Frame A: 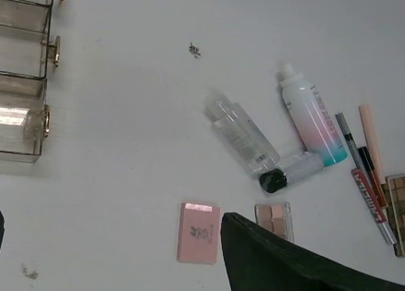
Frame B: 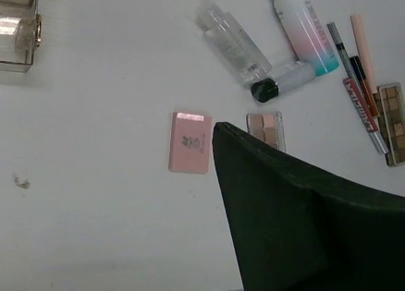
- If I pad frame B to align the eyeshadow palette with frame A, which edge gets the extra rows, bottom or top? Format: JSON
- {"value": "top"}
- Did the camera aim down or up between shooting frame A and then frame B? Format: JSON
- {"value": "down"}
